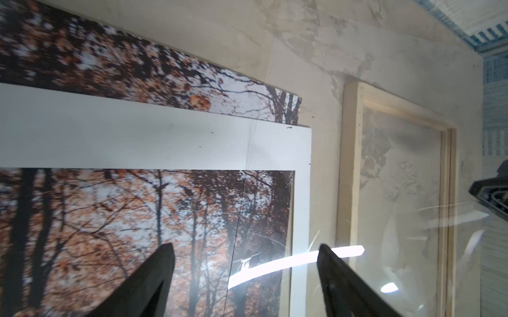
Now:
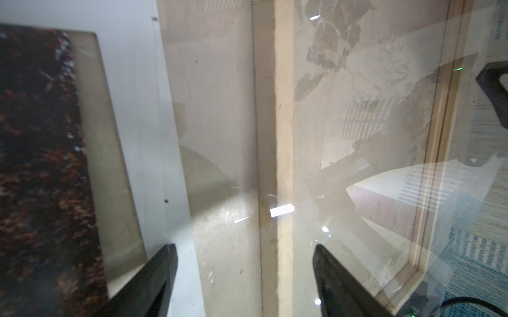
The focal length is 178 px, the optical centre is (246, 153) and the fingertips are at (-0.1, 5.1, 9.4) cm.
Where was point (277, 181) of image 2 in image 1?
[350, 233]
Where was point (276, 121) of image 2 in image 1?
[351, 205]
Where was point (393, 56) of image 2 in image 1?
[406, 170]
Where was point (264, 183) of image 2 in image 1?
[339, 235]
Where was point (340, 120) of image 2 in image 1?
[376, 205]
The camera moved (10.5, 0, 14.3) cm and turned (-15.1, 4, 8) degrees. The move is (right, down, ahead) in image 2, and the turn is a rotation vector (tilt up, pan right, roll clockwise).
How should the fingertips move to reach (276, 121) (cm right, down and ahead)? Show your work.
Match in image 1: (351, 205)
Lens distortion: small
Without the rotation = (351, 205) rotated by (15.1, -4, -8) degrees = (335, 143)
Shift in x = 335 − 276 = 59 px
Pixels from centre = 335 − 246 = 89 px
Depth = (focal length × move right − pixels from centre × move ahead) / shift = (178 × 10.5 − 89 × 14.3) / 59 = (1869 − 1272.7) / 59 = 596.3 / 59 = 10.1 cm
Right of the camera ≈ 1.8 cm
Down from the camera ≈ -1.7 cm
From the fingertips = (right, down, depth) − fingertips = (1.8, -1.7, 10.1) − (-0.1, 5.1, 9.4) = (1.9, -6.8, 0.7) cm
Would closing now pinch that exact spot? no
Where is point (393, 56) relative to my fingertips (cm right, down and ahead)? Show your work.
Match in image 1: (406, 170)
Lens distortion: small, but non-square pixels can throw off triangulation
Depth by eye ≈ 18.7 cm
Right of the camera ≈ 15.6 cm
Down from the camera ≈ -9.6 cm
From the fingertips = (right, down, depth) − fingertips = (15.6, -9.6, 18.7) − (-0.1, 5.1, 9.4) = (15.7, -14.7, 9.3) cm
Would closing now pinch that exact spot? no
